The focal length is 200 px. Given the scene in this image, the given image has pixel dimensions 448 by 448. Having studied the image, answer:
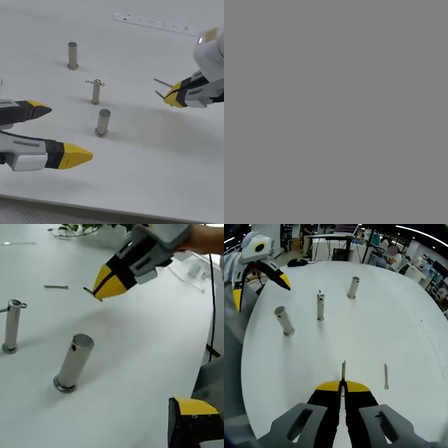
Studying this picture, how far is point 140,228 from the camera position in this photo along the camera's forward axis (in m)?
0.262

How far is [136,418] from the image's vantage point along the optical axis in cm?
20.5

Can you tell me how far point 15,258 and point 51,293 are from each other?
168 mm

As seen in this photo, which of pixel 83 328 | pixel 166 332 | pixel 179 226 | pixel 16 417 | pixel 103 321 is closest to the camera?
pixel 16 417

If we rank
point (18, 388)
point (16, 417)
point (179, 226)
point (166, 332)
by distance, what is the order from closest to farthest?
point (16, 417), point (18, 388), point (179, 226), point (166, 332)

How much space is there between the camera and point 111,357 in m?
0.267

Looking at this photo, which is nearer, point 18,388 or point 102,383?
point 18,388

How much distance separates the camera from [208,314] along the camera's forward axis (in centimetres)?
66.4

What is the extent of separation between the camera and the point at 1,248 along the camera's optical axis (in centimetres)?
41.1

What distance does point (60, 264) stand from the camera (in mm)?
461

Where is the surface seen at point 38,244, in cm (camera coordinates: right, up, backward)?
(-22.3, 28.6, -53.3)

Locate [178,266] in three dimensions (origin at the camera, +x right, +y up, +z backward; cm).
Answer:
(49.3, 48.0, -129.1)

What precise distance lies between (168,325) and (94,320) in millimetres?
190

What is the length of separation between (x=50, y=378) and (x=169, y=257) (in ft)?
0.714

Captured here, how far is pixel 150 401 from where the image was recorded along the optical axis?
0.234 meters

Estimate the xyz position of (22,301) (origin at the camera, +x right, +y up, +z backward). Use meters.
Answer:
(-0.139, 0.054, -0.281)

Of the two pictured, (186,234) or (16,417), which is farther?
(186,234)

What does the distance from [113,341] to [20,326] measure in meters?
0.137

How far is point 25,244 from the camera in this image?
0.495m

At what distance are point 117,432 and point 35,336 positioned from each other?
153mm

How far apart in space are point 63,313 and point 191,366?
0.243 m

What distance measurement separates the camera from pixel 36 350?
220 mm

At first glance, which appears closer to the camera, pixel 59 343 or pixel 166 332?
pixel 59 343
